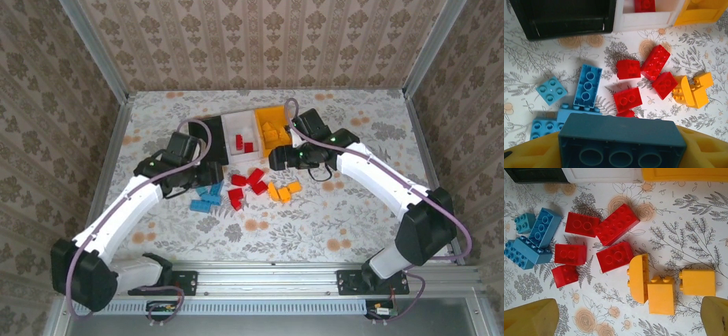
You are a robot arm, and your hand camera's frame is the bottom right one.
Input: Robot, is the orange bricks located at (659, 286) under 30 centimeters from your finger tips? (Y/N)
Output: Y
